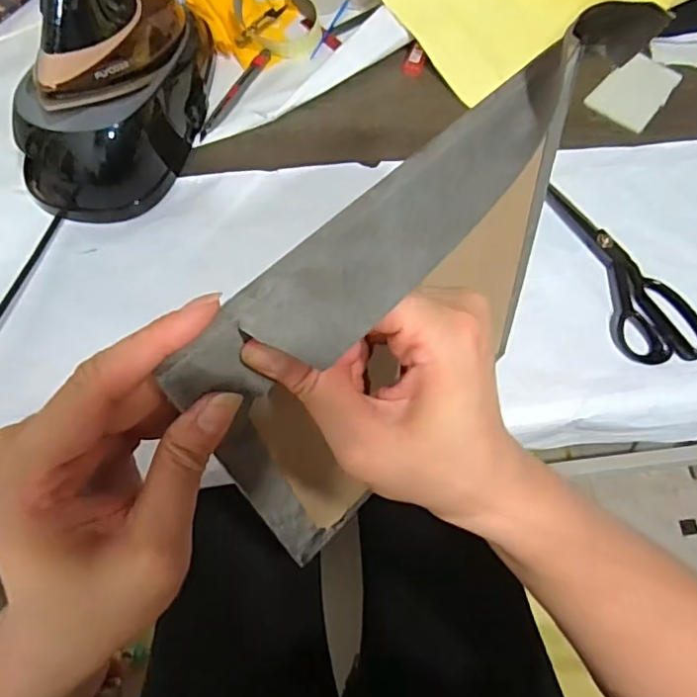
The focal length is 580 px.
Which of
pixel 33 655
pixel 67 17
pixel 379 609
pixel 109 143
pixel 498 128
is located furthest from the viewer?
pixel 379 609

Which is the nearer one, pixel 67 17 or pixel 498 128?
pixel 498 128

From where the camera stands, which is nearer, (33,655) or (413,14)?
(33,655)

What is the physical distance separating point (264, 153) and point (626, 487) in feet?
3.21

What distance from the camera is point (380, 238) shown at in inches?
8.53

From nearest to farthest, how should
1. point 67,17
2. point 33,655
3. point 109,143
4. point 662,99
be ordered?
point 33,655 → point 67,17 → point 109,143 → point 662,99

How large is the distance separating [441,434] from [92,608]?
5.11 inches

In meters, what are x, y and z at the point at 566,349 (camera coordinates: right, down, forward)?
(0.196, -0.001, 0.522)

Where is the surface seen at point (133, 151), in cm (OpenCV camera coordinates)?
(-21.0, -19.4, 54.9)

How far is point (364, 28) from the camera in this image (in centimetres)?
65.7

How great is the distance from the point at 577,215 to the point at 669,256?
0.330 ft

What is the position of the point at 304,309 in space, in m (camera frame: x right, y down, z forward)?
(-0.016, -0.014, 0.203)

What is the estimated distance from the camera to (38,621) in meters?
0.20

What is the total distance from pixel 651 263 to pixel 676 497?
2.542 feet

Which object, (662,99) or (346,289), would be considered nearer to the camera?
(346,289)

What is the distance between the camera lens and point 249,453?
27.0cm

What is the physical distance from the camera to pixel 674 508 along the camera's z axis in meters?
1.16

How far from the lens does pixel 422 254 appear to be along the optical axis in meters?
0.21

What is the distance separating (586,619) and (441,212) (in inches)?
8.68

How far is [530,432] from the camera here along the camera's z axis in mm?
513

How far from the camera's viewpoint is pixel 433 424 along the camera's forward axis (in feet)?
0.70

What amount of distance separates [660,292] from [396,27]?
1.376 ft

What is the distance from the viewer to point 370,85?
0.66m
